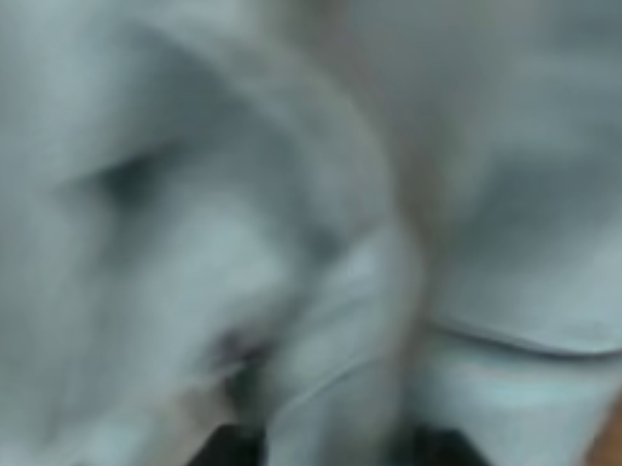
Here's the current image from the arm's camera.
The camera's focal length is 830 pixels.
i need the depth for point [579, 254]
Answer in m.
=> 0.111
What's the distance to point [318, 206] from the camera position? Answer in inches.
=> 4.5
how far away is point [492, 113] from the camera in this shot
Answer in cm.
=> 10.8
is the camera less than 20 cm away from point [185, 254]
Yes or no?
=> Yes
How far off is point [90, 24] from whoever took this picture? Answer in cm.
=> 11.6
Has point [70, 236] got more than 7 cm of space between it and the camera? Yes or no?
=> Yes
